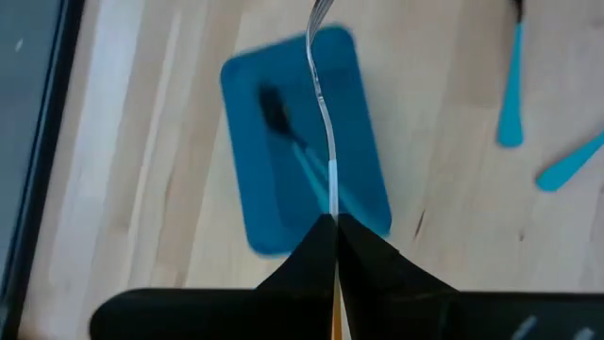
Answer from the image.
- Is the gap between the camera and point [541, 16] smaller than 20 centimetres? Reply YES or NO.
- NO
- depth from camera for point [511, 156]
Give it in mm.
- Close to 280 millimetres.
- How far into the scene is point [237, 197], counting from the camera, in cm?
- 34.6 centimetres.
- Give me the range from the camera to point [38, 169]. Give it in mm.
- Roughly 403 millimetres.
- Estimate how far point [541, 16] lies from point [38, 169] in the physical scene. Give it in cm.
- Best guess: 60.3 centimetres.
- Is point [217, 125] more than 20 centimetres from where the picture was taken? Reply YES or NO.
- YES
